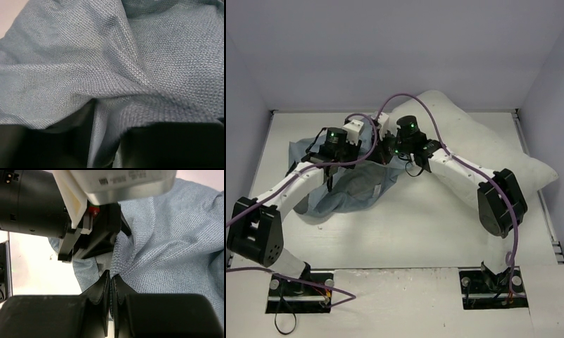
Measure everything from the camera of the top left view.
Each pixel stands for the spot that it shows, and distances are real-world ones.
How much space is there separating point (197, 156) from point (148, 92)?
0.082 metres

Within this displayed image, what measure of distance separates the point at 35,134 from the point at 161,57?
13.2 cm

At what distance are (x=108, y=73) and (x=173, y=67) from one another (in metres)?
0.064

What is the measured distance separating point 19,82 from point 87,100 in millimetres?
132

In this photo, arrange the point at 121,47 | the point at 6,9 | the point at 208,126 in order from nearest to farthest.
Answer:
the point at 208,126 → the point at 121,47 → the point at 6,9

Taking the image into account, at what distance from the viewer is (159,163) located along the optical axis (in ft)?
0.090

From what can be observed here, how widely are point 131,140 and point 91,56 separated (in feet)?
0.427

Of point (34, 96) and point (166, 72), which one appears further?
point (34, 96)

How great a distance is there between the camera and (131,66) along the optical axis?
0.422 ft

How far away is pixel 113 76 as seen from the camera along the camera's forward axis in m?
0.128

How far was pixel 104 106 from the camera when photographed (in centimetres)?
13.1

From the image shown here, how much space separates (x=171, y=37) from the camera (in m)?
0.144

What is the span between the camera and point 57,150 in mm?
50

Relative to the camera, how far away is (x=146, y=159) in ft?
0.105

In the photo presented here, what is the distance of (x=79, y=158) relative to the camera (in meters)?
0.072

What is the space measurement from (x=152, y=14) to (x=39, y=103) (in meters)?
0.184

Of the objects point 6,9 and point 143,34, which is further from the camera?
point 6,9

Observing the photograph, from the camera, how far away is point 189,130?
0.104 ft

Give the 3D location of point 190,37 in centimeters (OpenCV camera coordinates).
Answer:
(8.1, -4.8, 13.6)

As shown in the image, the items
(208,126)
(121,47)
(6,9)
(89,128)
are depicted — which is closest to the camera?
(208,126)

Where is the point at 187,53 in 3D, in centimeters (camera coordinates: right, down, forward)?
(7.5, -3.1, 13.0)

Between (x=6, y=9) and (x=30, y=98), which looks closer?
(x=30, y=98)

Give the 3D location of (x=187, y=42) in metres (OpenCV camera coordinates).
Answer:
(0.077, -0.043, 0.135)
